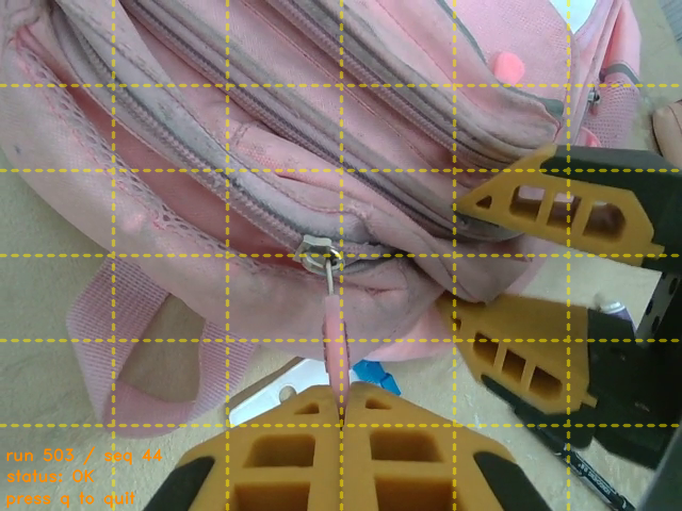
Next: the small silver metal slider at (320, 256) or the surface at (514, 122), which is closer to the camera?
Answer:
the small silver metal slider at (320, 256)
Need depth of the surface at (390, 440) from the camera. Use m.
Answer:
about 0.072 m
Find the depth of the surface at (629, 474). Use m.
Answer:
about 0.263 m
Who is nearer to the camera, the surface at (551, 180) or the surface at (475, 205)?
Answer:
the surface at (551, 180)
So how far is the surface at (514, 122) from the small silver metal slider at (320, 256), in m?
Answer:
about 0.108 m
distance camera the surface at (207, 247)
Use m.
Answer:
about 0.118 m
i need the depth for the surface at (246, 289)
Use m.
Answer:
about 0.120 m
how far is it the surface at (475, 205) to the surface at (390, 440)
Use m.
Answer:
about 0.098 m
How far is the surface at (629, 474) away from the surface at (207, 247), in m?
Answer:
about 0.303 m
